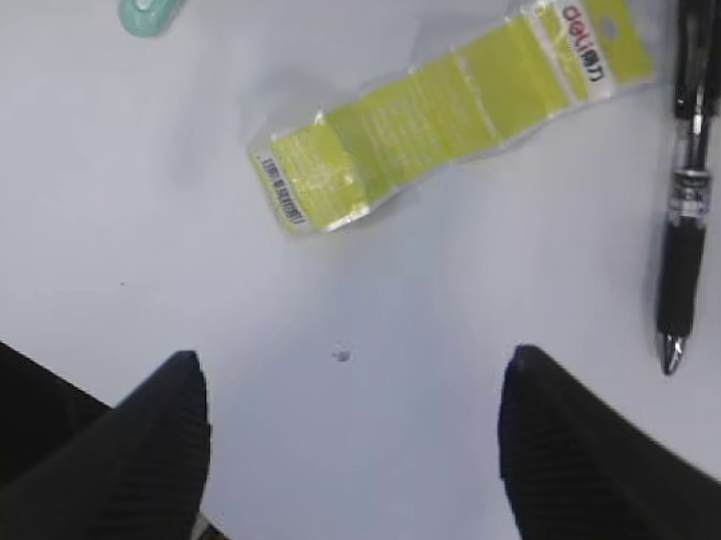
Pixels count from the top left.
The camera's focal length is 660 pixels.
I want to know how far the spot at pixel (102, 52) is from the camera. Use a full sentence. Answer: The camera is separated from the spot at pixel (102, 52) by 9.3 inches.
Straight-line distance, the spot at pixel (383, 54) to the black pen at (688, 188)? Use a full sentence. Answer: Between the spot at pixel (383, 54) and the black pen at (688, 188), the distance is 4.4 inches.
in the picture how much farther away the spot at pixel (382, 410) is than the spot at pixel (383, 54)
Use a full sentence. Answer: The depth of the spot at pixel (382, 410) exceeds that of the spot at pixel (383, 54) by 1.4 inches.
Need depth of the black pen at (688, 188) from the camera. Use a full sentence. Answer: The black pen at (688, 188) lies at roughly 8.6 inches from the camera.
Where along the depth axis is the spot at pixel (103, 244), counting from the camera? Use a full sentence. Answer: The distance between the lens and the spot at pixel (103, 244) is 10.1 inches.
So how far away from us is the spot at pixel (656, 113) in this picture? Use a full sentence. Answer: Relative to the camera, the spot at pixel (656, 113) sits at a depth of 8.8 inches.
Estimate depth: the spot at pixel (623, 279). Use a full sentence. Answer: From the viewpoint of this photo, the spot at pixel (623, 279) is 9.4 inches away.
camera to the spot at pixel (196, 429) distance pls
Use a full sentence. Answer: The z-distance from the camera to the spot at pixel (196, 429) is 4.4 inches.
